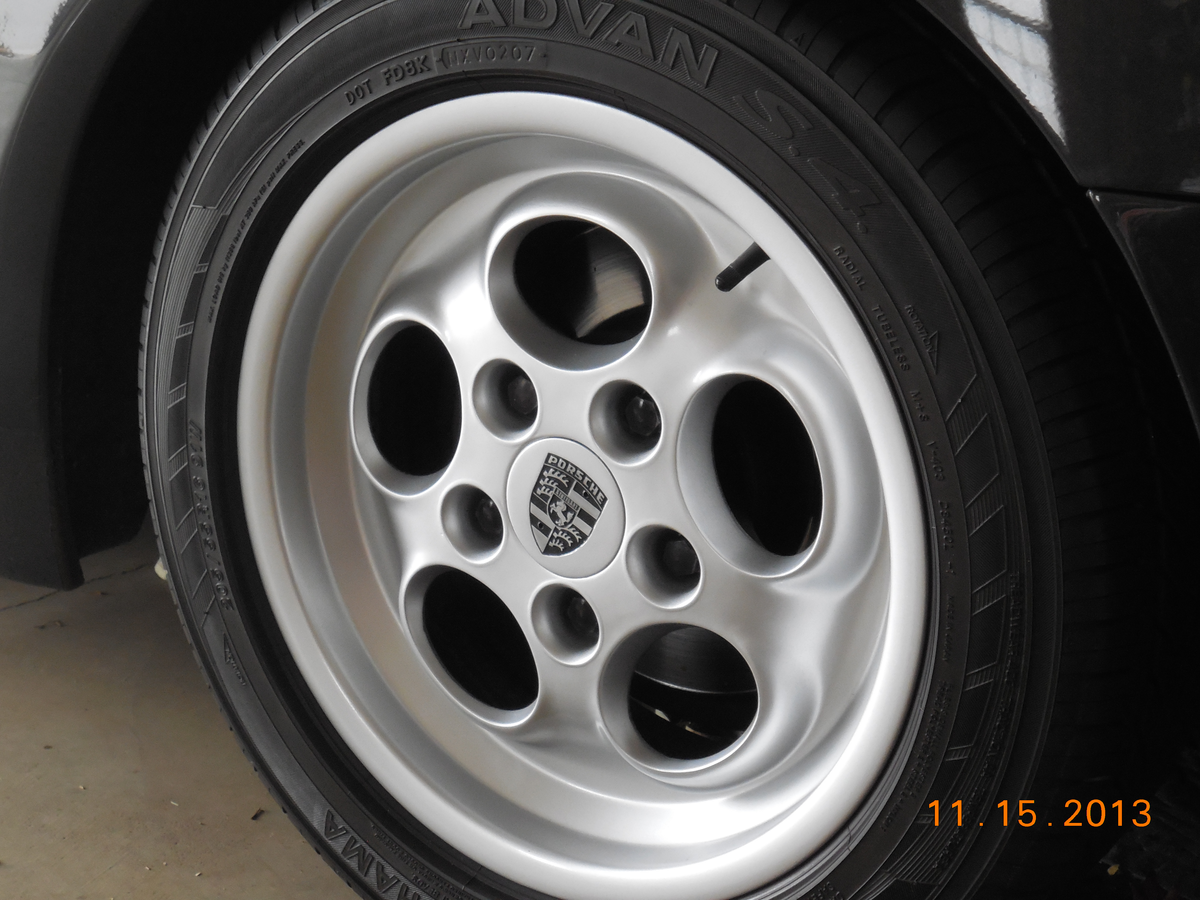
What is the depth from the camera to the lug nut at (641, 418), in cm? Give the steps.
Edge pixels: (643, 392), (643, 438)
Physical size across the view ≈ 2.4 cm
Apparent size = 438 − 392 = 46 px
Focal length ≈ 2180 px
Distance from the camera = focal length × physical size ÷ apparent size = 2180 × 2.4 ÷ 46 = 113.7 cm
